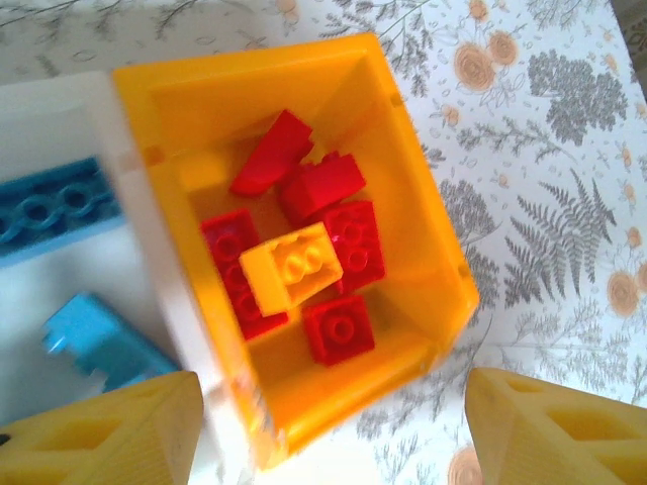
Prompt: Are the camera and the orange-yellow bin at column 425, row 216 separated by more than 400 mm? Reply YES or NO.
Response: NO

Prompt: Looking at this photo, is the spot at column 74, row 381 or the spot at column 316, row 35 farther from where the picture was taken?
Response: the spot at column 316, row 35

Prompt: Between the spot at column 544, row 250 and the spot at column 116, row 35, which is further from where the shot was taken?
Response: the spot at column 544, row 250

